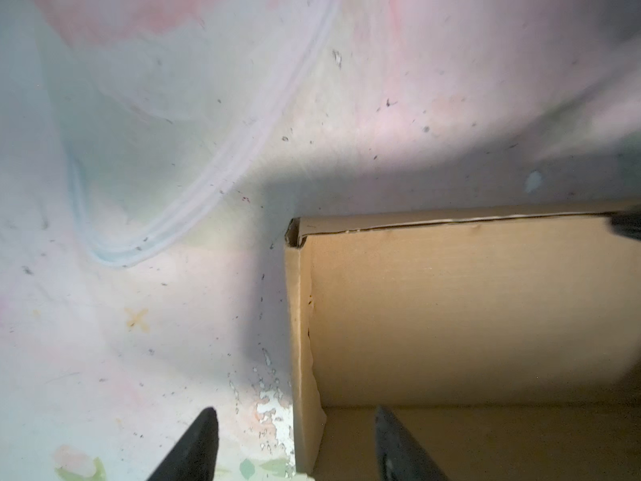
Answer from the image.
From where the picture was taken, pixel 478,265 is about 8 inches away.
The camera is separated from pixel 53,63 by 6 inches.
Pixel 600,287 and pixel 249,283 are 10 inches apart.
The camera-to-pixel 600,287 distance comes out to 8 inches.
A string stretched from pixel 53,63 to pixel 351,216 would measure 8 inches.
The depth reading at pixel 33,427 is 9 inches.
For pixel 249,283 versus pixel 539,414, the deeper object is pixel 539,414.
